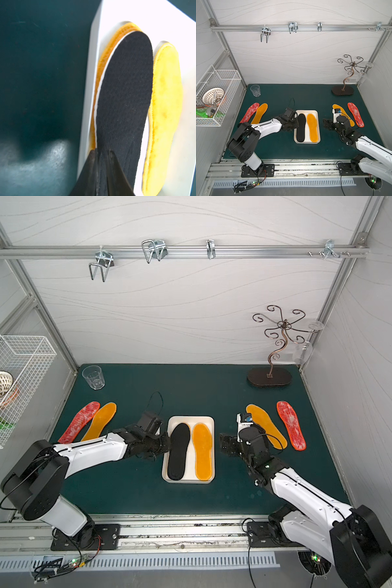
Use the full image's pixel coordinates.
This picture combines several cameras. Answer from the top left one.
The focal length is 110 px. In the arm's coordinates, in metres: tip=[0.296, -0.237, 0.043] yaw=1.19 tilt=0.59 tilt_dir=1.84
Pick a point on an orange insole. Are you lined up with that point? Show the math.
Orange insole: pixel (104, 58)
Where the gripper would land: (102, 157)
Gap right in the image ≈ 0.011 m
Gap up in the image ≈ 0.082 m
Image right, in the arm's axes = (cos(yaw), sin(yaw)) = (cos(1.19), sin(1.19)) = (0.372, 0.928)
Image up, in the arm's axes = (-sin(yaw), cos(yaw)) = (-0.928, 0.372)
Move = gap right × image right + gap up × image up = 0.011 × (0.372, 0.928) + 0.082 × (-0.928, 0.372) = (-0.072, 0.041) m
New position = tip + move = (0.296, -0.237) + (-0.072, 0.041) = (0.224, -0.196) m
Length of the move = √((-0.072)² + 0.041²) = 0.083 m
Lined up (within 0.02 m)? 0.083 ≥ 0.02, so no
